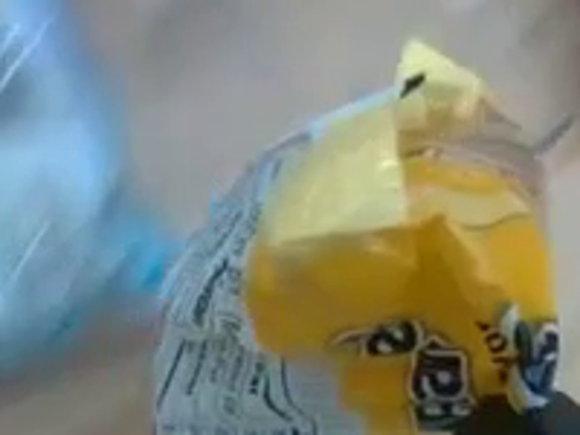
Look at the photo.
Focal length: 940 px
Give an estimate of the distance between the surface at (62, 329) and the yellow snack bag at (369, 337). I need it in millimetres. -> 146 mm.
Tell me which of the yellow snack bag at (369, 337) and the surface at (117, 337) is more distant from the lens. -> The surface at (117, 337).
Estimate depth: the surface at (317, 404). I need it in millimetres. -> 118 mm.
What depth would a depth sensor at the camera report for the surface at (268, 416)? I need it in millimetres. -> 122 mm.
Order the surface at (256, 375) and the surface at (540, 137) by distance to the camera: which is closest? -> The surface at (256, 375).
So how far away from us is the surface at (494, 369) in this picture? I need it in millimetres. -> 103 mm.
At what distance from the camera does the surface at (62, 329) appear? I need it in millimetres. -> 242 mm.
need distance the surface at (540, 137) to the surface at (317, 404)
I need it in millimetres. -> 269 mm.
